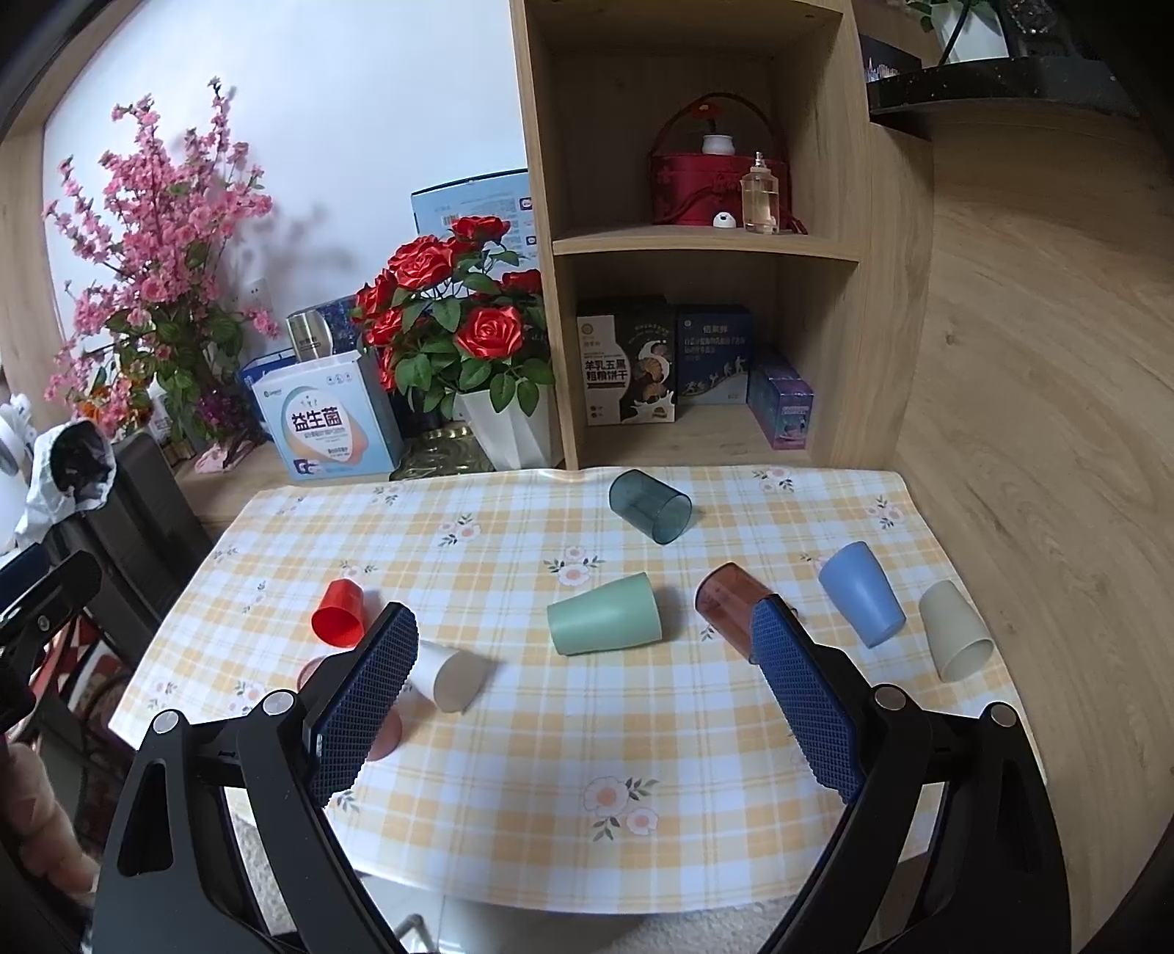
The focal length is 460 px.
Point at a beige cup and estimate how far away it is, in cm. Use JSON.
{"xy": [955, 630], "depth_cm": 33.2}
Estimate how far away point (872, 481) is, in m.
0.615
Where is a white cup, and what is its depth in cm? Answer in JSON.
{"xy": [450, 677], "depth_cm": 38.5}
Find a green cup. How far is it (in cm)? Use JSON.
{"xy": [617, 614], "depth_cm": 42.1}
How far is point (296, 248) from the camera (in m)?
0.818
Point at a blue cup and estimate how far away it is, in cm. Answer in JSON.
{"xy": [853, 577], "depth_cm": 41.6}
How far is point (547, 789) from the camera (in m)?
0.333
